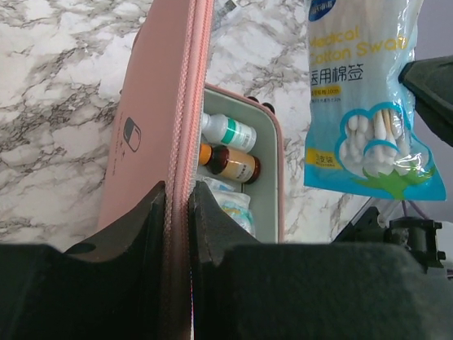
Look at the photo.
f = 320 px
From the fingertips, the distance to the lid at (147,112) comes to 4.9 cm.
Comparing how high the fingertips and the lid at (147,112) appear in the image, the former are lower.
